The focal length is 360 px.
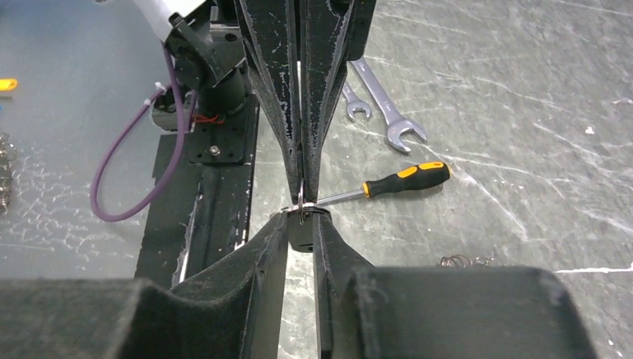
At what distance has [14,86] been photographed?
1.735ft

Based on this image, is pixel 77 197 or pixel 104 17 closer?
pixel 77 197

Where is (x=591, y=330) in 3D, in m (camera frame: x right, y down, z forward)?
(0.270, 0.148, 0.349)

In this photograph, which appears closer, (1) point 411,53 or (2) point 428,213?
(2) point 428,213

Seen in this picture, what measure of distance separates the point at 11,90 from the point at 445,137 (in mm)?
633

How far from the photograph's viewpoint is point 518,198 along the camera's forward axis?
0.418m

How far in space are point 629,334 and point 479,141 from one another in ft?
0.814

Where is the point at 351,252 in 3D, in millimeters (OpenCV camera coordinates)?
(10, 20, 100)

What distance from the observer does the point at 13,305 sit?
3.3 centimetres

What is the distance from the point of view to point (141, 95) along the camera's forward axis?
51.0 cm

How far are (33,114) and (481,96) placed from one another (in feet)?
2.079

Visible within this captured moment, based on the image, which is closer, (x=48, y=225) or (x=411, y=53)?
(x=48, y=225)

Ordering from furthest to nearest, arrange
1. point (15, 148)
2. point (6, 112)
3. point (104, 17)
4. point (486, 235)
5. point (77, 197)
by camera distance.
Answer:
point (104, 17)
point (6, 112)
point (15, 148)
point (77, 197)
point (486, 235)

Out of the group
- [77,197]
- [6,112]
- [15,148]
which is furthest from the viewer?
[6,112]

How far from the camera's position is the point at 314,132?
0.464 feet

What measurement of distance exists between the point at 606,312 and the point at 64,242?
587 mm

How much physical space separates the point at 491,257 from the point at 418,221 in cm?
8.4

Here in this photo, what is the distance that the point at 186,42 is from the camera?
0.357 m

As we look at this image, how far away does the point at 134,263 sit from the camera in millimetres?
392

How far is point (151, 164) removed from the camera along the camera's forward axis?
453mm

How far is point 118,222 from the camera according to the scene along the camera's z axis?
16.41 inches

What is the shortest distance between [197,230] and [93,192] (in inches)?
5.57

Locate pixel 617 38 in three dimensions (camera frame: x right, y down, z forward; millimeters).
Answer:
(456, -214, 538)
